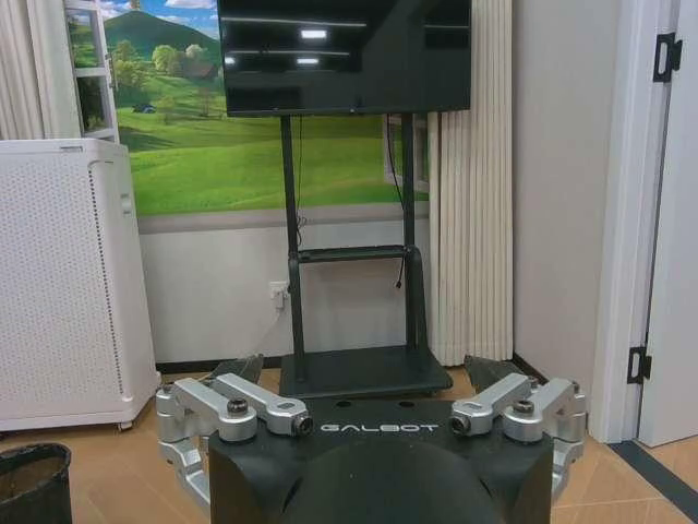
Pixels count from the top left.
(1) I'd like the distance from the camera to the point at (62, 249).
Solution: The camera is 1.42 meters from the point at (62, 249).
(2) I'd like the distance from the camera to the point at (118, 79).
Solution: The camera is 1.80 meters from the point at (118, 79).
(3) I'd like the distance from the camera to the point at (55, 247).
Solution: The camera is 1.41 meters from the point at (55, 247).
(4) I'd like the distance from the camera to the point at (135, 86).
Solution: The camera is 1.81 meters from the point at (135, 86).
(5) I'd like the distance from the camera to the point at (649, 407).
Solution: The camera is 1.36 meters from the point at (649, 407).
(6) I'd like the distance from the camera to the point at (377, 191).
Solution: The camera is 1.96 meters from the point at (377, 191).
